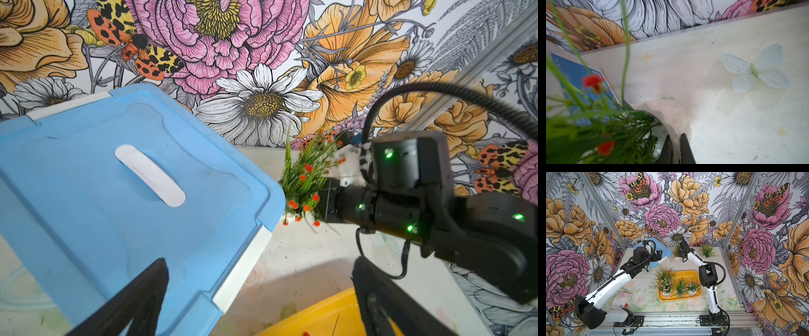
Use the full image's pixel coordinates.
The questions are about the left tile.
Q: How far off is the blue-lidded box at (x=116, y=180) from the hand's fingertips? Roughly is fine.
A: About 223 mm.
